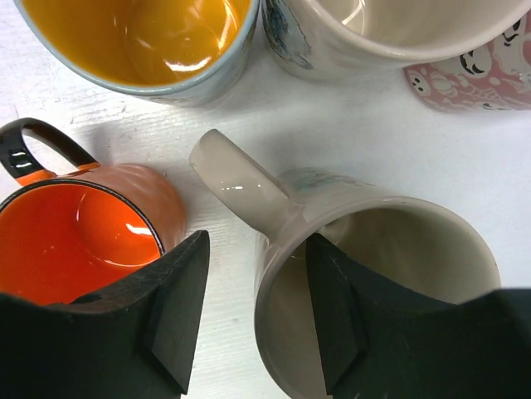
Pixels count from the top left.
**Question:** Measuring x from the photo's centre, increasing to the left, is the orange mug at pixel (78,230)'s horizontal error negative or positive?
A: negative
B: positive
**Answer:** B: positive

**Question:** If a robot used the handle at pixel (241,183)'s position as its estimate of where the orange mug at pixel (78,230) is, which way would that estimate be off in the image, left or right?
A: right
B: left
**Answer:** A: right

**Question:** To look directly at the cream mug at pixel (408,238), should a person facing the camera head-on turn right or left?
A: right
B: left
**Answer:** B: left

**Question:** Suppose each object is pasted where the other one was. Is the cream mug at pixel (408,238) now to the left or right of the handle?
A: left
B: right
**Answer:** A: left

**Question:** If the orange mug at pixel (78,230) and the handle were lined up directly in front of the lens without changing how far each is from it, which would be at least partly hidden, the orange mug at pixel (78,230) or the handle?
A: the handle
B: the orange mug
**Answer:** B: the orange mug

